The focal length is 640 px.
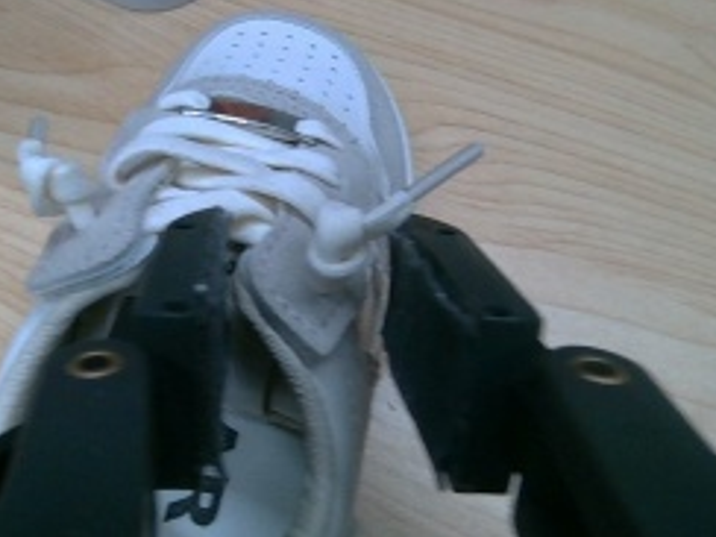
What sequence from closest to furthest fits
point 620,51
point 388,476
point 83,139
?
point 388,476 < point 83,139 < point 620,51

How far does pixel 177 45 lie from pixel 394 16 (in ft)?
0.239

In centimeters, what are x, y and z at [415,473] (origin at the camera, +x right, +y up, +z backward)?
(1.2, -4.6, -14.9)

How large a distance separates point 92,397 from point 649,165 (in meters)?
0.181

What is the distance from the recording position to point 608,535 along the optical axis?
0.190ft

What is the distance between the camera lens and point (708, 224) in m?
0.192

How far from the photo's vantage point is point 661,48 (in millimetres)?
221

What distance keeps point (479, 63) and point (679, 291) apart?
0.089 meters

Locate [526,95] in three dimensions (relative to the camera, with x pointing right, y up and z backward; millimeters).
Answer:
(51, 54, -205)

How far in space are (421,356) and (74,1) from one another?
18.3cm

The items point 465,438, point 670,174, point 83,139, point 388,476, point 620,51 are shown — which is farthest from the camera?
point 620,51

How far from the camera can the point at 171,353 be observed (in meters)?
0.069

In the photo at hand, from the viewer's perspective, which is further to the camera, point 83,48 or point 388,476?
point 83,48

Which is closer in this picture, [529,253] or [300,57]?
[300,57]

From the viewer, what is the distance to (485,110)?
0.200 meters

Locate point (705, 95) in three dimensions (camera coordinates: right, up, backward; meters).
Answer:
(0.106, 0.054, -0.214)

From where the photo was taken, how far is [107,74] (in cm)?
18.8

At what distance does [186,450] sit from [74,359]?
0.017 meters

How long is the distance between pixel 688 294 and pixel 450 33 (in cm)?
10.5

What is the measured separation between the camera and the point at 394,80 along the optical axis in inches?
7.92

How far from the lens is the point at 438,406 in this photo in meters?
0.084

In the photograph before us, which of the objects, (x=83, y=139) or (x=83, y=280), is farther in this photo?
(x=83, y=139)

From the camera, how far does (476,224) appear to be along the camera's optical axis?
181 mm
